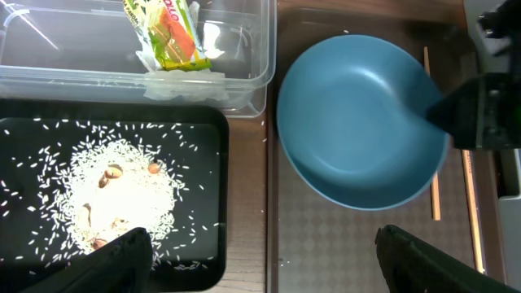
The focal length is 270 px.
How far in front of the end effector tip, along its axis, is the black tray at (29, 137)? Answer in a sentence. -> In the pointing direction, the distance still to close between the jaws and the black tray at (29, 137) is 7.7 inches.
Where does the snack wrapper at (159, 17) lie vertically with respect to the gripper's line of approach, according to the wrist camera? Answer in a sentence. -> In the gripper's frame, the snack wrapper at (159, 17) sits relative to its pointing line, up or down, at 2.9 inches up.
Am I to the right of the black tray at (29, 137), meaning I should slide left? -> yes
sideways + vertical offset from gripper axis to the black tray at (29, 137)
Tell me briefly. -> Shift 10.2 inches left and 1.9 inches down.
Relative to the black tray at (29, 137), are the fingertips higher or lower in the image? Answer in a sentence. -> The fingertips are lower in the image.
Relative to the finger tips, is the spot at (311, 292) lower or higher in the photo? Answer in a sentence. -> The spot at (311, 292) is lower in the photo.
